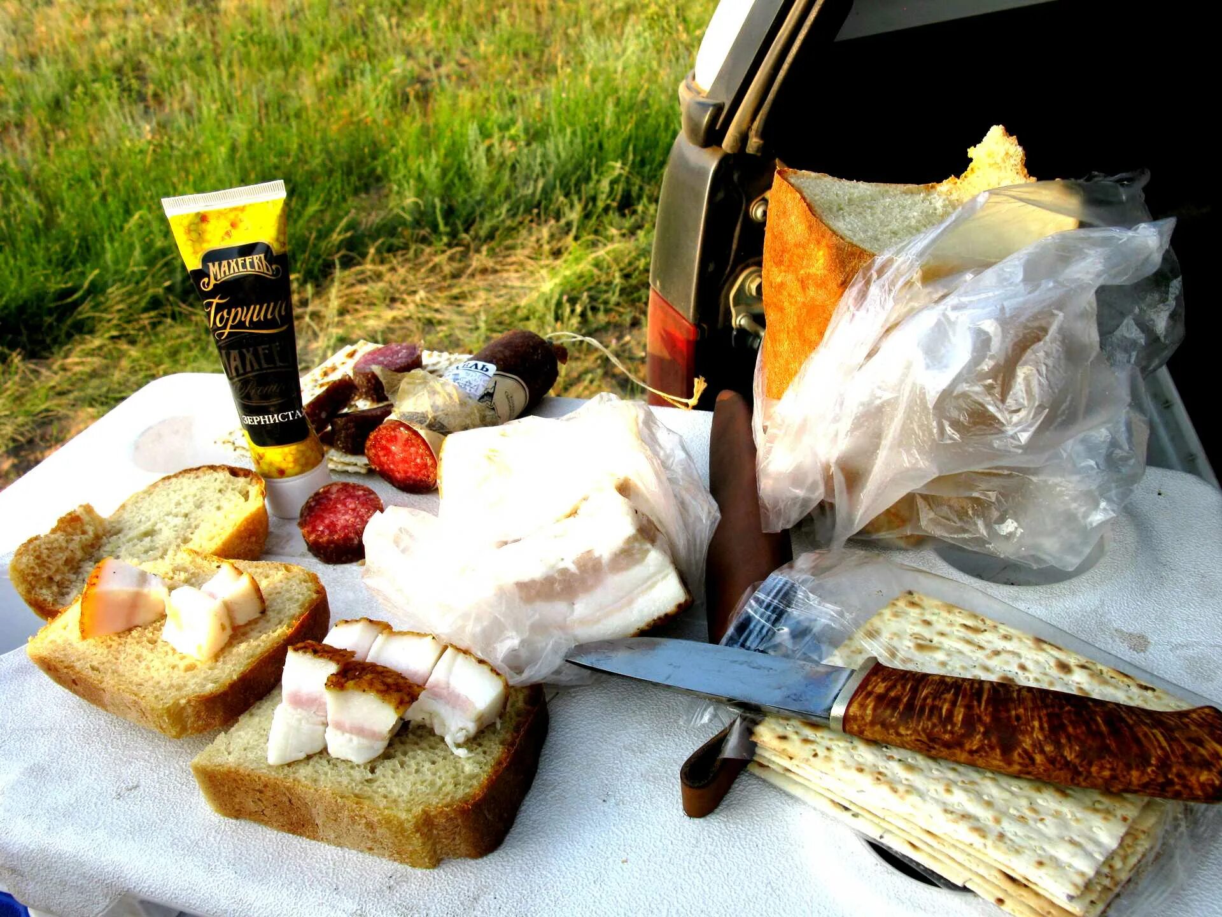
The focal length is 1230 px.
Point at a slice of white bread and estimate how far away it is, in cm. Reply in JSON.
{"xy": [384, 788], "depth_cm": 43.7}
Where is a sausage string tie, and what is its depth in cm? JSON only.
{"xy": [627, 372], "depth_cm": 70.3}
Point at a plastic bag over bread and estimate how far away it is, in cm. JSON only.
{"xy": [983, 378], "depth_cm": 50.4}
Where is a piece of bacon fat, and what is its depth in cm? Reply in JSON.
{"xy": [303, 701], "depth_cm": 44.2}
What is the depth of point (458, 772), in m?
0.439
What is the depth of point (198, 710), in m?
0.472
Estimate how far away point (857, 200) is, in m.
0.592
